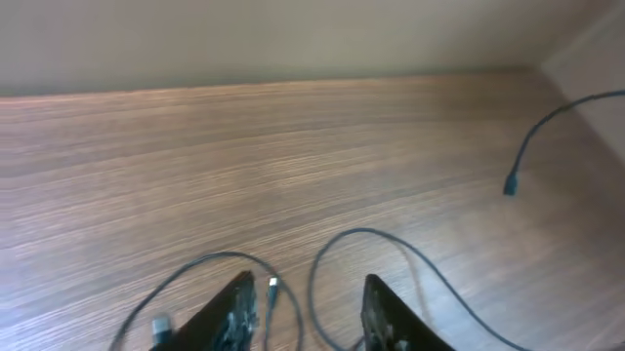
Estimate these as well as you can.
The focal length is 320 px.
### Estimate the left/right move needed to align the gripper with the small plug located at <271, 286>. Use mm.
44 mm to the left

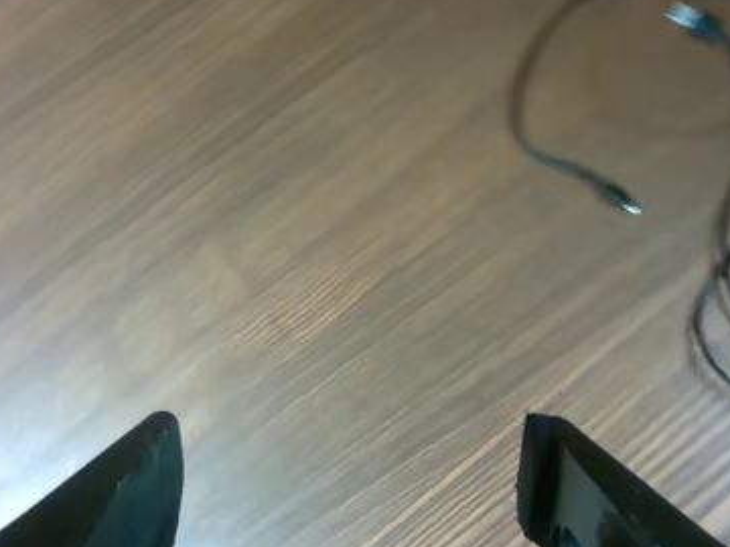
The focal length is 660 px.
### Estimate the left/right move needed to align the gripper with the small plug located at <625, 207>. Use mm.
171 mm to the right

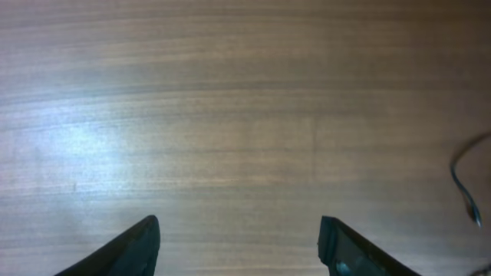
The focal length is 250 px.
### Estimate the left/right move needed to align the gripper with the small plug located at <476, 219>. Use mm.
341 mm to the right

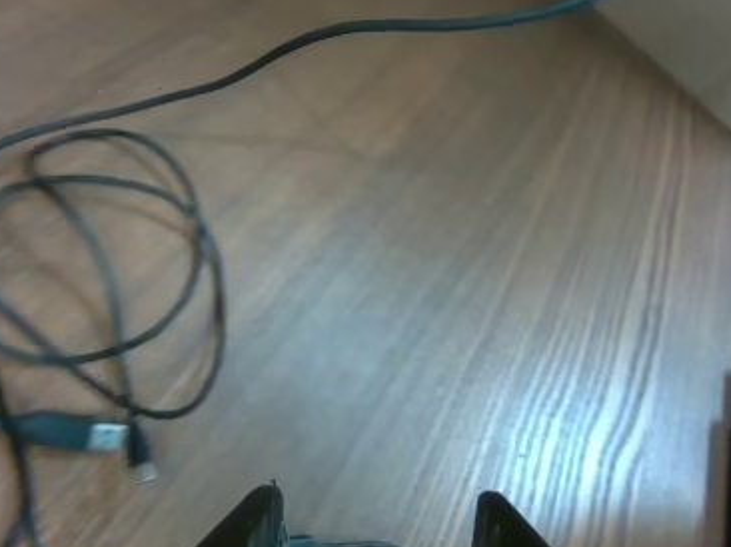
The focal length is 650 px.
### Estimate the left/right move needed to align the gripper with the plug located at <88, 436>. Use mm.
128 mm to the left

